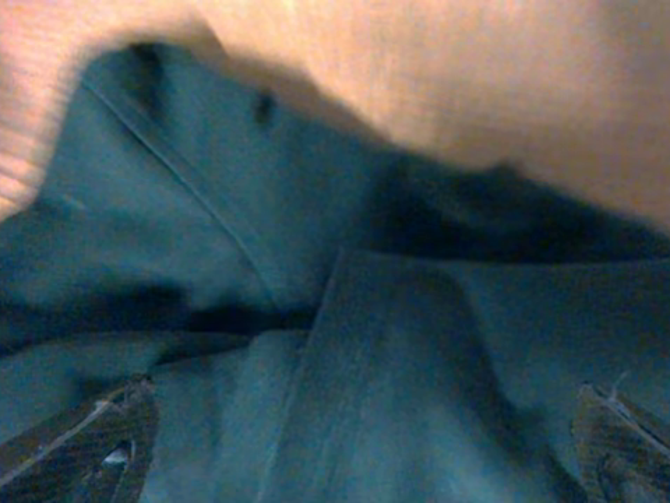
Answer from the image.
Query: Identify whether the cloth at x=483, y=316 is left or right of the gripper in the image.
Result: right
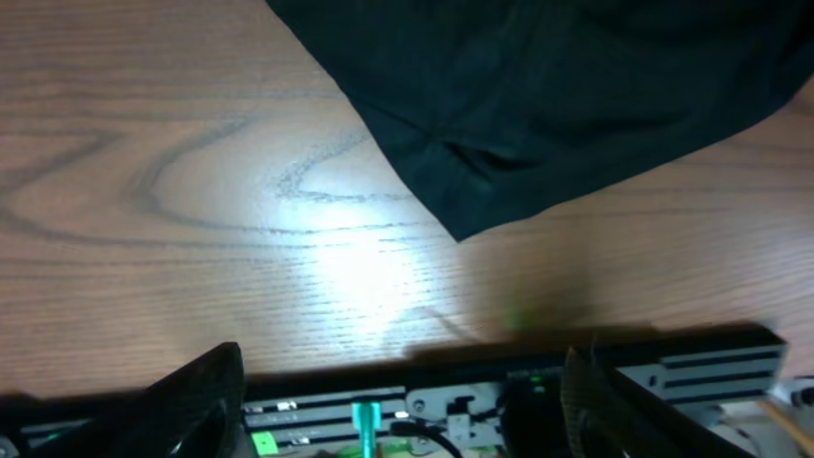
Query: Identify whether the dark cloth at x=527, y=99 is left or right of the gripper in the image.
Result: right
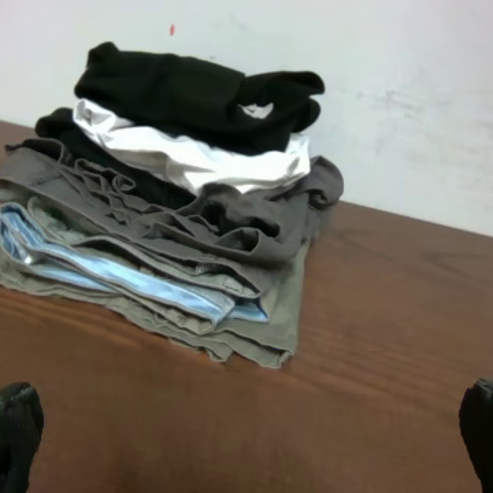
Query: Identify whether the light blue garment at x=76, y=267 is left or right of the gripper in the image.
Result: left
